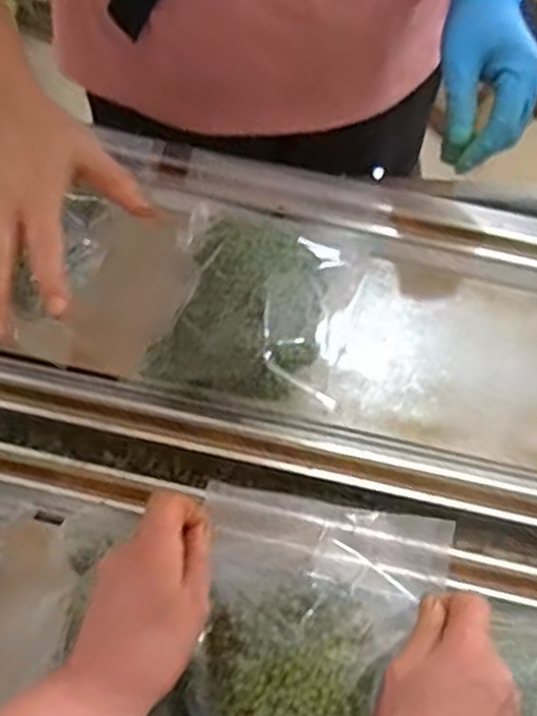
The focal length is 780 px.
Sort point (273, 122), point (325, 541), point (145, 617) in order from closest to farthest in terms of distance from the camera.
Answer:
point (145, 617), point (325, 541), point (273, 122)

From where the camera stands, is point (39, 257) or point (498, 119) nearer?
point (39, 257)

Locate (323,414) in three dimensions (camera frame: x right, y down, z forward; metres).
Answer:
(0.042, 0.043, 0.590)

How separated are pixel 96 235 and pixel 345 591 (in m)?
0.355

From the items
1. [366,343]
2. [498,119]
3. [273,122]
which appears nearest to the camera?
[498,119]

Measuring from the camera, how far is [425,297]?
66.0 centimetres

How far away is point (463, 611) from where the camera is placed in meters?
0.442

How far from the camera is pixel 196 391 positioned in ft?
1.939

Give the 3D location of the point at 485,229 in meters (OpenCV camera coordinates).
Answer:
(0.191, -0.113, 0.691)

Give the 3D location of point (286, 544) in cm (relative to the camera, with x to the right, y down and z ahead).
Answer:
(1.1, 12.0, 49.4)

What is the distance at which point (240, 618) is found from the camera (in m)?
0.458

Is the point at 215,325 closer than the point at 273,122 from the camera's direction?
Yes

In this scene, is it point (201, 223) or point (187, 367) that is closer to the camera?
point (187, 367)

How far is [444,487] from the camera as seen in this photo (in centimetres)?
60.5

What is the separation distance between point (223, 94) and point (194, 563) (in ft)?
1.400

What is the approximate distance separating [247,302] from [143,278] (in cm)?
10.6

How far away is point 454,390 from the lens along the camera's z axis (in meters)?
0.632

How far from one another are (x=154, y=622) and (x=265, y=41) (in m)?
0.443

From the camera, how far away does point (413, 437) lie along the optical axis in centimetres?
60.9

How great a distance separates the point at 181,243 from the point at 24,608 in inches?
12.07

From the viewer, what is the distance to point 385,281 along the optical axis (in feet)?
2.160

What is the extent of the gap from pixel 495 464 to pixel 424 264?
7.09 inches

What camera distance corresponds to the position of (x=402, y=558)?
0.498 meters
